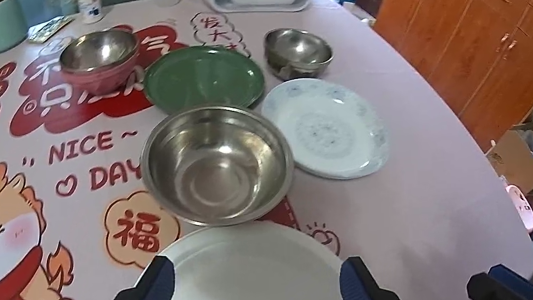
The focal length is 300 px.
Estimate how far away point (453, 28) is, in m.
1.386
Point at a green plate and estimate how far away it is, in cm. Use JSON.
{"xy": [197, 75], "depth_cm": 43.0}
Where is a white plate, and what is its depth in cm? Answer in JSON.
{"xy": [334, 134], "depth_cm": 39.5}
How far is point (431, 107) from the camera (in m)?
0.493
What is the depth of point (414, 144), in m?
0.423
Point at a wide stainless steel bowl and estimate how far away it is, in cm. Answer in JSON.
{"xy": [213, 166], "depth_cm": 34.3}
